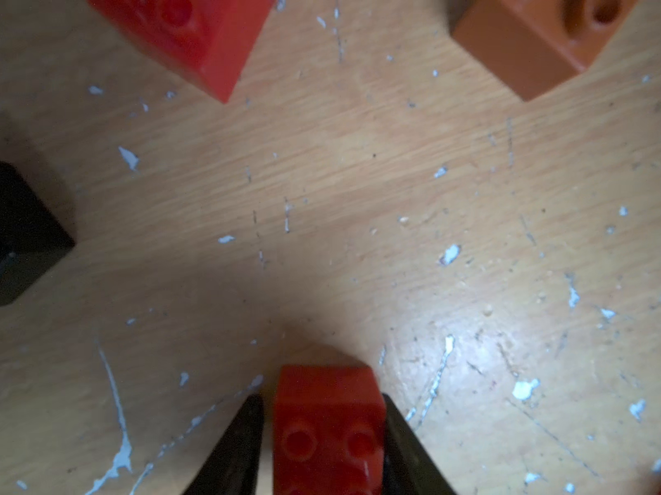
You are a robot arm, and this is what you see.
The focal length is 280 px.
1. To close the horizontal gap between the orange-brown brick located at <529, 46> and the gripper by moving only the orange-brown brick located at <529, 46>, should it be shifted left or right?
left
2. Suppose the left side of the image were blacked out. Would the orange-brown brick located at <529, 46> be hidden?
no
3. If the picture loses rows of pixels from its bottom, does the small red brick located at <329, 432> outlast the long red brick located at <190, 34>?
no
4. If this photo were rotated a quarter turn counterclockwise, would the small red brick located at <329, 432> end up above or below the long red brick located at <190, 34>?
above
